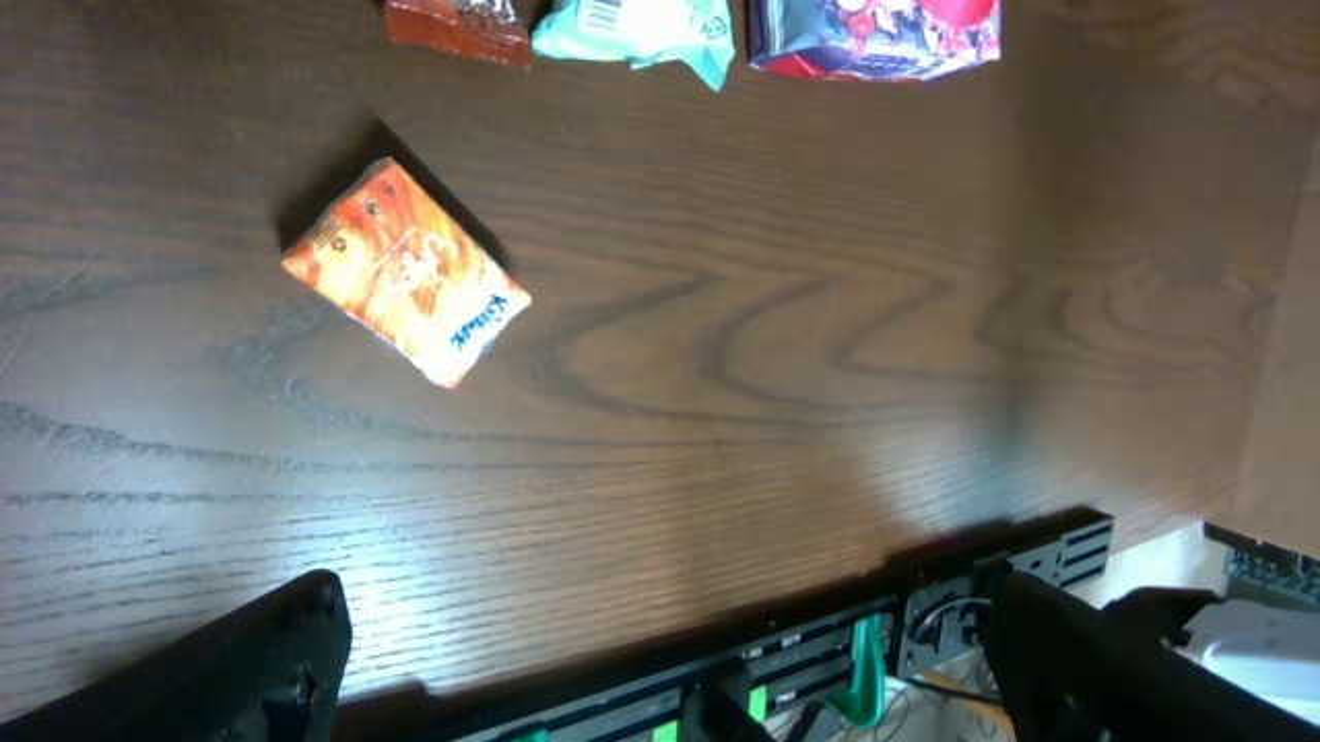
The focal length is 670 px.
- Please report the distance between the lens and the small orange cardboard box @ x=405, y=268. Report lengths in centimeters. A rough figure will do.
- approx. 24 cm
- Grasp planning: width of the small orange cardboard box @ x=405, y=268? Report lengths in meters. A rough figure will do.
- approx. 0.05 m
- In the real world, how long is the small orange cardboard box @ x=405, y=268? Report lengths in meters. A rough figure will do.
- approx. 0.07 m
